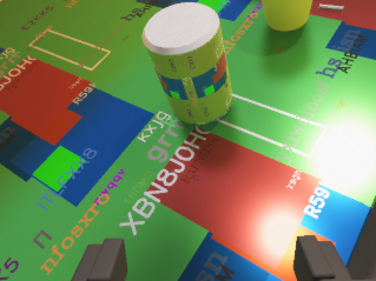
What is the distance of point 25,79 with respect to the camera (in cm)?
50.0

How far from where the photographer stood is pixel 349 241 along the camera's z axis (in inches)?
10.46

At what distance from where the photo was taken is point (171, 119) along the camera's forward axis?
39.0 centimetres

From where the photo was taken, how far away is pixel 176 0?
53.2 centimetres

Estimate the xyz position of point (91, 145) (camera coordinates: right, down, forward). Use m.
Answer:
(-0.112, 0.006, 0.396)

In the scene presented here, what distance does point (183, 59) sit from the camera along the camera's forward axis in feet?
0.963

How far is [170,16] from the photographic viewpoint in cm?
31.6

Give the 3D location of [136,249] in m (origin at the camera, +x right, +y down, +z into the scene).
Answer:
(-0.047, 0.102, 0.308)

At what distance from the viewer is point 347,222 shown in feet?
0.902

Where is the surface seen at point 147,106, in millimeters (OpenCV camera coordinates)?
(-48, -42, 411)

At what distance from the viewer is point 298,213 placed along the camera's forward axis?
0.290m

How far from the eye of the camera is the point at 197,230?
0.304 metres
